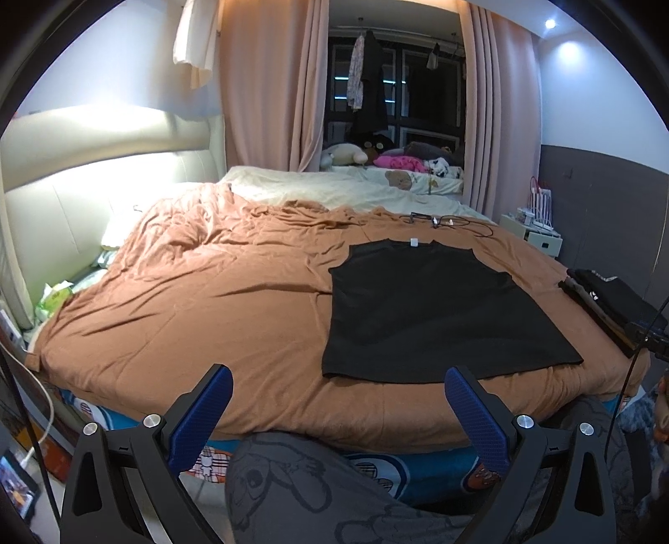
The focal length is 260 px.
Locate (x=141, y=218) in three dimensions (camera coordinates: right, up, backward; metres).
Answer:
(-0.668, 0.253, -0.680)

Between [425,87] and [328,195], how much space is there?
7.138 feet

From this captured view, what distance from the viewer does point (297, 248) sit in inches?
29.92

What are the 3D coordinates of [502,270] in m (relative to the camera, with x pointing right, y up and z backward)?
(0.481, 0.060, -0.625)

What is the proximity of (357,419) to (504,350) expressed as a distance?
25.9 cm

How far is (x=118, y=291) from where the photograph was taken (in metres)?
0.498

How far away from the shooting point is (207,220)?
82.7 cm

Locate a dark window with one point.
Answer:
(397, 75)

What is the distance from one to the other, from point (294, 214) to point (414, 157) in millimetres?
1337

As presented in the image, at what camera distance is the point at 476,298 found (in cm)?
49.2

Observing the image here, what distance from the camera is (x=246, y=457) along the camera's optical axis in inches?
8.84

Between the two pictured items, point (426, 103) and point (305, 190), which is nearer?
point (305, 190)

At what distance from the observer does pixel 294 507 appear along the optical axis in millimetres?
160

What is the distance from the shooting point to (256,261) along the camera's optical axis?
679mm

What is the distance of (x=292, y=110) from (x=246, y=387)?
134.9 cm

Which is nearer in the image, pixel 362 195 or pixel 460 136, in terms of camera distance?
pixel 362 195

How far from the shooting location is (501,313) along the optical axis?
434 millimetres

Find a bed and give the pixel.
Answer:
[209,293]
